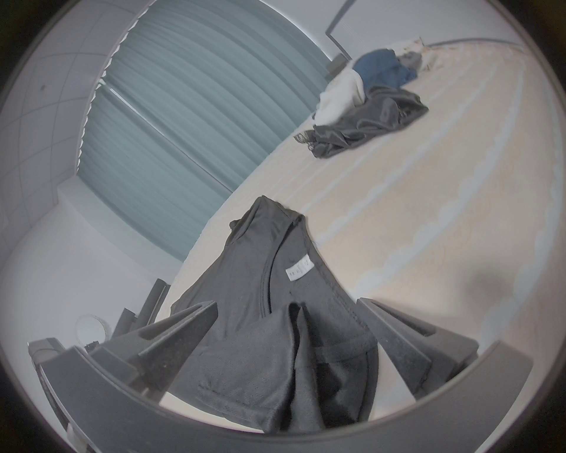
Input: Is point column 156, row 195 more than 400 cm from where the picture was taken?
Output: No.
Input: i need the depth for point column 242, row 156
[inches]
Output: 58.3 in.
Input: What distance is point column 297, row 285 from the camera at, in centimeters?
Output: 15.4 cm.
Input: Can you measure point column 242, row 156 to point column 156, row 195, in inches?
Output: 51.5 in.
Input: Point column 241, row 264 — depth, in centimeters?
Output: 27.3 cm.
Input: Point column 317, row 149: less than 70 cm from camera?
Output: Yes.
